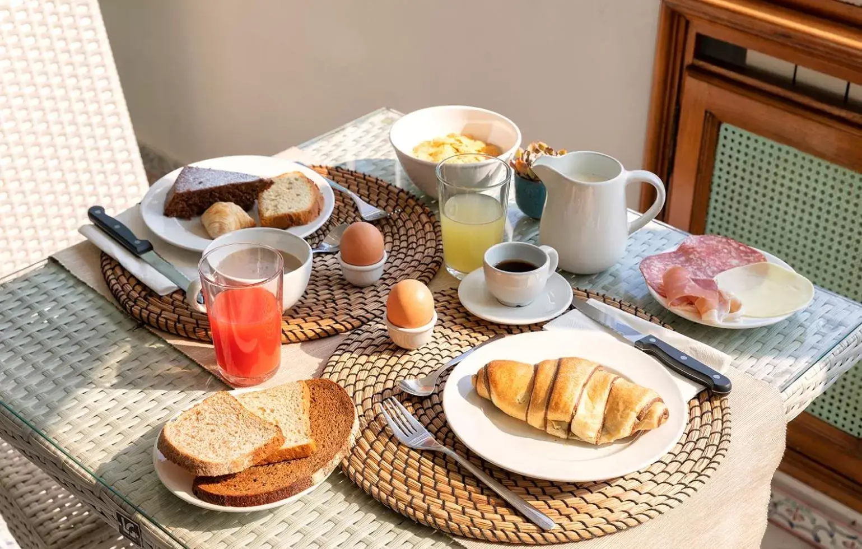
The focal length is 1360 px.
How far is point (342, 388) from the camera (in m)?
1.299
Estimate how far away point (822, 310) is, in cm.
143.3
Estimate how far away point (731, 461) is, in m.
1.247
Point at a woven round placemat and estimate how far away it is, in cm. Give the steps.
Position in the image: (468, 496)
Opposite edges: (323, 376), (692, 493)
Size in pixels = √((692 − 323)² + (493 − 376)²) = 387 px
Actual size ≈ 34.9 cm
Depth = focal length × actual size ÷ size in pixels = 1360 × 34.9 ÷ 387 = 122.6 cm
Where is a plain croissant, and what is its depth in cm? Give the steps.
Position in the image: (571, 399)
Opposite edges: (473, 380), (665, 416)
Size in pixels = √((665 − 473)² + (416 − 380)²) = 195 px
Actual size ≈ 17.9 cm
Depth = focal length × actual size ÷ size in pixels = 1360 × 17.9 ÷ 195 = 124.8 cm
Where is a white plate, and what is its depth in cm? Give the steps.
Position in the image: (543, 446)
Opposite edges: (443, 406), (688, 414)
Size in pixels = √((688 − 443)² + (414 − 406)²) = 245 px
Actual size ≈ 22.5 cm
Depth = focal length × actual size ÷ size in pixels = 1360 × 22.5 ÷ 245 = 124.9 cm
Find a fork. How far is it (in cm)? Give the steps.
Position in the image: (427, 441)
Opposite edges: (380, 406), (554, 527)
Size in pixels = √((554 − 380)² + (527 − 406)²) = 212 px
Actual size ≈ 19.6 cm
Depth = focal length × actual size ÷ size in pixels = 1360 × 19.6 ÷ 212 = 125.7 cm
